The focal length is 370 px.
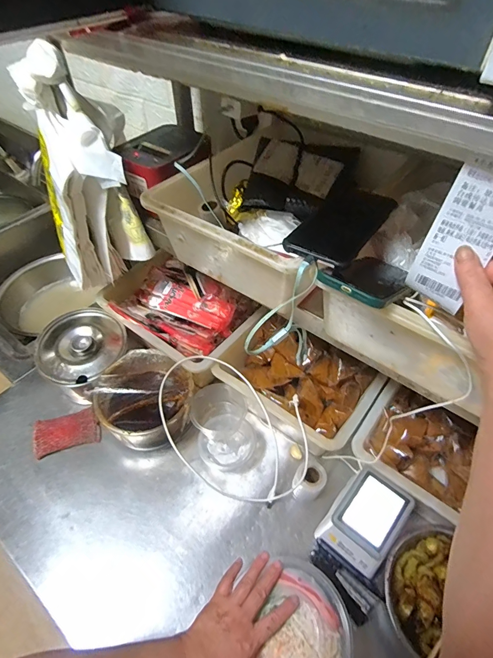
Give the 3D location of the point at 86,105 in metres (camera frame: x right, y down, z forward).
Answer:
(-0.262, -0.365, 0.600)

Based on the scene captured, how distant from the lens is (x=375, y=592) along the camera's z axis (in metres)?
0.529

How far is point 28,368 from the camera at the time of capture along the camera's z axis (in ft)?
2.720

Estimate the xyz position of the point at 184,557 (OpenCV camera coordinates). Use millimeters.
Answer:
(-99, 365, 585)

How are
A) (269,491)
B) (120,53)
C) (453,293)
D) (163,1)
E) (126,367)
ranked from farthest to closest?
(126,367) → (269,491) → (120,53) → (163,1) → (453,293)

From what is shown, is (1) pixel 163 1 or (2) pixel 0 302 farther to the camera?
(2) pixel 0 302

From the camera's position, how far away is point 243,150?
63.8 cm

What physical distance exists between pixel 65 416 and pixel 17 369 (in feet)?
0.634

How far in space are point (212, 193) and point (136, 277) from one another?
36.4cm

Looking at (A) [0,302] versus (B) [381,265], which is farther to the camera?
(A) [0,302]

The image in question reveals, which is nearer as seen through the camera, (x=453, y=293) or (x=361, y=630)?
(x=453, y=293)

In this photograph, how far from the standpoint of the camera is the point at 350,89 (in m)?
0.299

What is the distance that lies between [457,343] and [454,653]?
241 mm

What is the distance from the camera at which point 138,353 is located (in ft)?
2.388

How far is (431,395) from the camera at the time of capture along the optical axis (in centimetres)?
46.7

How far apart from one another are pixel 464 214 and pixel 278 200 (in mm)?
339

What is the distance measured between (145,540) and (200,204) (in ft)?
1.829

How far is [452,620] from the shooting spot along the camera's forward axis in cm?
27.5

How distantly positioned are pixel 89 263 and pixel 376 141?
0.561 metres

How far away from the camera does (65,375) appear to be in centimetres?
70.4

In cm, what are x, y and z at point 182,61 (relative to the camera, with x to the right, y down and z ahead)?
(-6.8, -28.3, 38.9)

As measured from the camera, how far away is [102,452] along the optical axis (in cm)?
70.4

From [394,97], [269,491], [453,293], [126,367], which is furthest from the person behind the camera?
[126,367]
